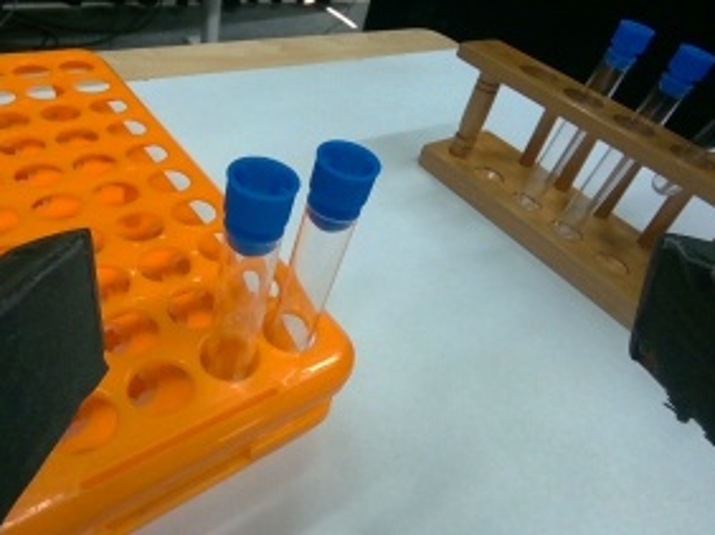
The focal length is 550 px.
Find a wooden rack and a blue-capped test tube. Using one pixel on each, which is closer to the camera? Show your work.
Wooden rack: at (472, 161), depth ≈ 35.9 cm
Blue-capped test tube: at (346, 173), depth ≈ 13.6 cm
Compare the depths: 13.6 < 35.9
Closer to the camera: blue-capped test tube
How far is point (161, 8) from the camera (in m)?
2.13
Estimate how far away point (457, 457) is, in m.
0.21
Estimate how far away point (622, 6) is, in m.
0.99
